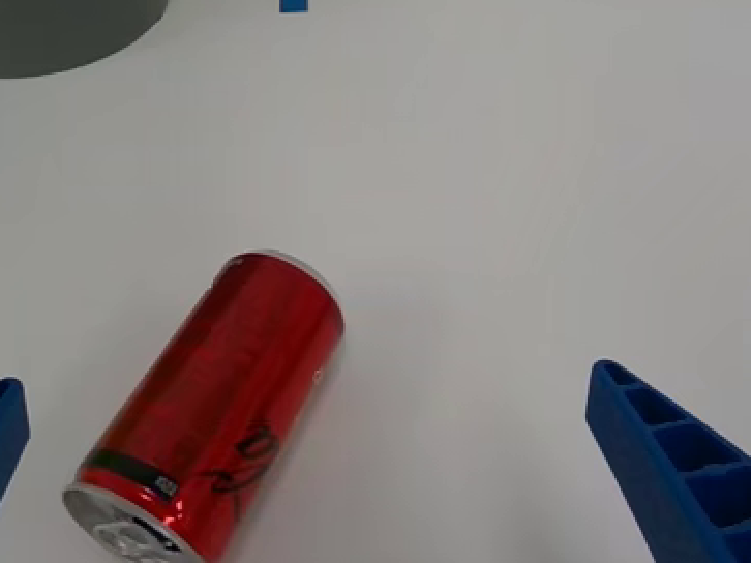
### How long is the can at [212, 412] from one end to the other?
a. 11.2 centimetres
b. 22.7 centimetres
a

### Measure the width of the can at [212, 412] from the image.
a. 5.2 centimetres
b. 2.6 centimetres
a

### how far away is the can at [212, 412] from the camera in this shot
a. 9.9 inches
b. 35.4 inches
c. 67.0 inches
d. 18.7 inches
a

